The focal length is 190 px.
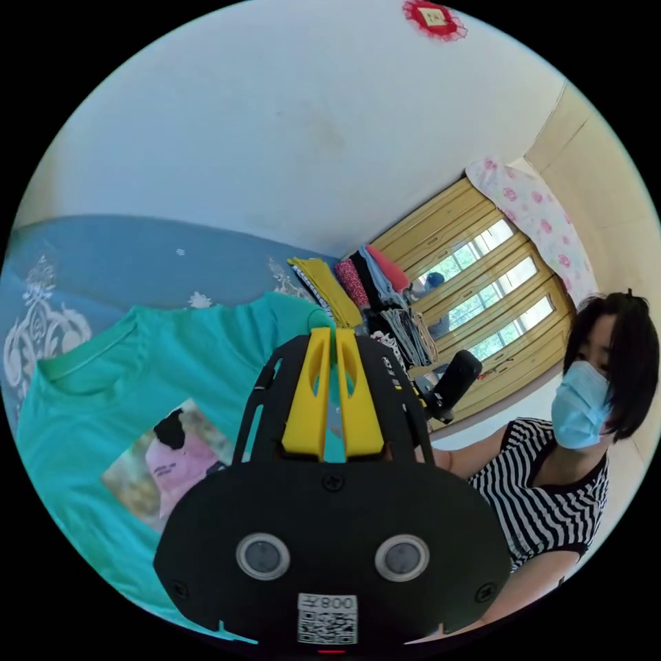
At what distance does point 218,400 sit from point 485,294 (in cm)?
188.2

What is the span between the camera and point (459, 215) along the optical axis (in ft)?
3.970

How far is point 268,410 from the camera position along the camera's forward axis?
0.073 m

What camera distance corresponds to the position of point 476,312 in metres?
1.404

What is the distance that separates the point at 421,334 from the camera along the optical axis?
3.581ft

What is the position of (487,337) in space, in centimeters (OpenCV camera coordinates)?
(138.1, 0.5, 140.3)

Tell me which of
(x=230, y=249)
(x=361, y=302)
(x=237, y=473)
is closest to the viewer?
(x=237, y=473)

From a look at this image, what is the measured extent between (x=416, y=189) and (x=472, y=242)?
641 millimetres

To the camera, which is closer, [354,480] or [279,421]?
[354,480]

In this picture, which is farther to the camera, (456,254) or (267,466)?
(456,254)

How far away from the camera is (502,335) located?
1.342 meters

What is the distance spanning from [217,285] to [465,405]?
2217mm

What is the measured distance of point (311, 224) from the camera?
3.054 ft

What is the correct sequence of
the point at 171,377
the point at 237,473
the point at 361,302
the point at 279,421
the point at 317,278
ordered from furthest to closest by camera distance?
the point at 361,302 → the point at 317,278 → the point at 171,377 → the point at 279,421 → the point at 237,473

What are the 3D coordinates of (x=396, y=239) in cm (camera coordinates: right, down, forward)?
(55.4, -85.3, 152.4)

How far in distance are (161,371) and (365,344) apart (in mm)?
356

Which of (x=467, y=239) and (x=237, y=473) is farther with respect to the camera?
(x=467, y=239)

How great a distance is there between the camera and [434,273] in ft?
4.820

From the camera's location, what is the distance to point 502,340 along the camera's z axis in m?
1.348

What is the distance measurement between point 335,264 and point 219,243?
99.6 centimetres

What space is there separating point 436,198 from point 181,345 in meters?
1.942

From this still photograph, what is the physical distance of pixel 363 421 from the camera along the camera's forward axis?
0.227ft

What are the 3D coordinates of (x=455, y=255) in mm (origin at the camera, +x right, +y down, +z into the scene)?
(1023, -675, 1348)
